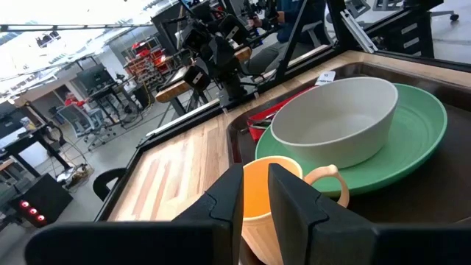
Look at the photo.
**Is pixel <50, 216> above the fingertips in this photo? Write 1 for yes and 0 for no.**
0.

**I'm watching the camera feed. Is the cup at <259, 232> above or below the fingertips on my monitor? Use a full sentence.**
In the 2D image, the cup at <259, 232> is below the fingertips.

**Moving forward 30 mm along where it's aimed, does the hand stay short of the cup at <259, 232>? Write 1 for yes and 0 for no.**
1

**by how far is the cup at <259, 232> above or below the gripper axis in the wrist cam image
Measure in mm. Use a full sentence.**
Seen from the wrist camera, the cup at <259, 232> sits off the gripper axis vertically, at 95 mm down.

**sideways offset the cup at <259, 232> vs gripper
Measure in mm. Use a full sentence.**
The lateral move that lines the hand up with the cup at <259, 232> is 9 mm to the right.

